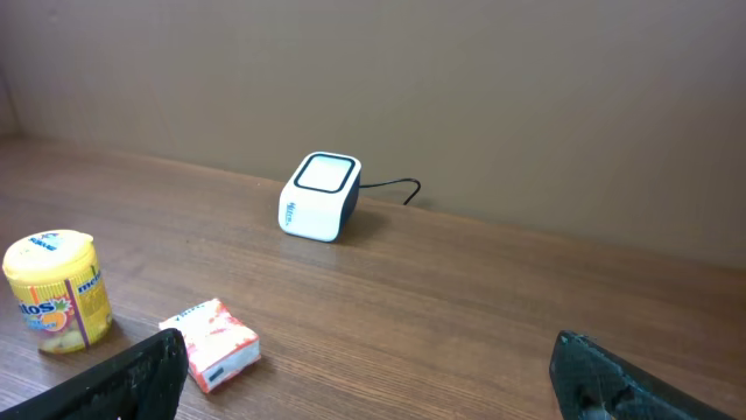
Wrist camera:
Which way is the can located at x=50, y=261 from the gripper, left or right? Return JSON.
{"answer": "left"}
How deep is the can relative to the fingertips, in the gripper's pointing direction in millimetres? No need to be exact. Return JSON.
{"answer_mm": 173}
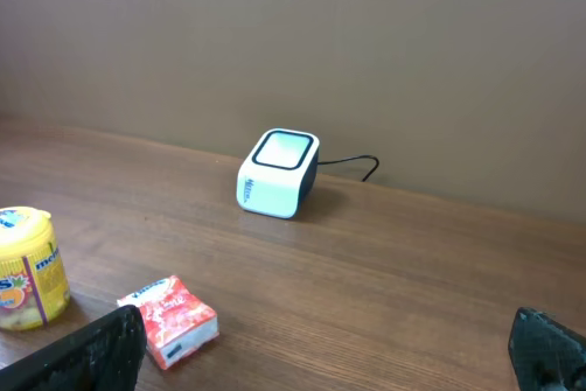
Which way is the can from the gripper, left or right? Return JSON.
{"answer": "left"}
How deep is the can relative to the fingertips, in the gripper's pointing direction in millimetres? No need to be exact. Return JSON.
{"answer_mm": 172}
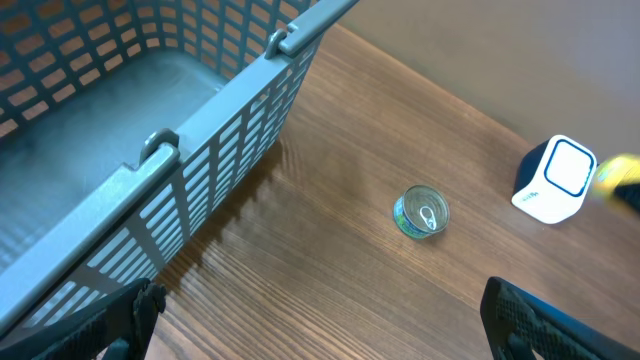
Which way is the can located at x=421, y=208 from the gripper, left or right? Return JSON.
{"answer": "right"}
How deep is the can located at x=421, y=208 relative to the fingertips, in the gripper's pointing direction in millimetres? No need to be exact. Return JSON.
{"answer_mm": 335}
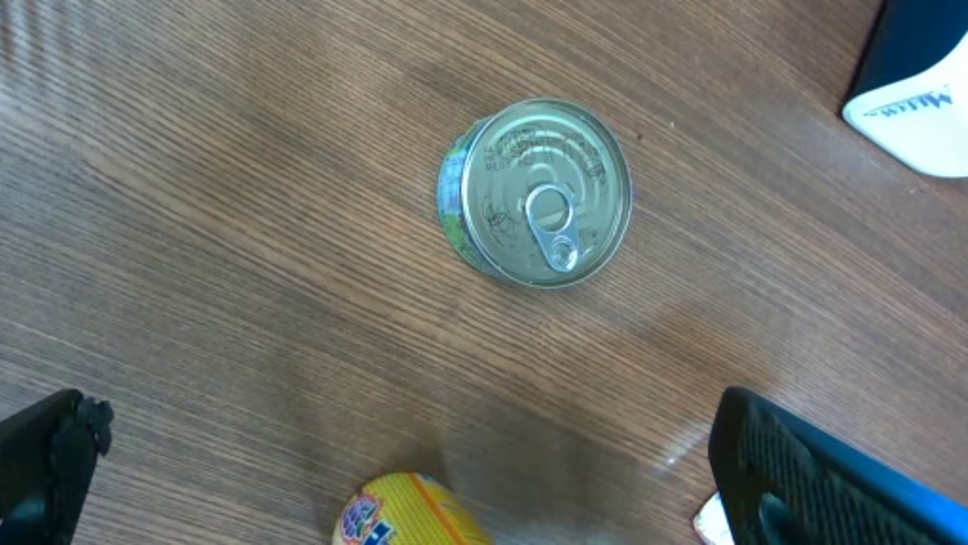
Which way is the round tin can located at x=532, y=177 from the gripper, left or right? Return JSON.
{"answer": "right"}
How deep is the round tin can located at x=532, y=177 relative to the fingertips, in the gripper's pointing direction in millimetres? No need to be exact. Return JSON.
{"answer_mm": 155}
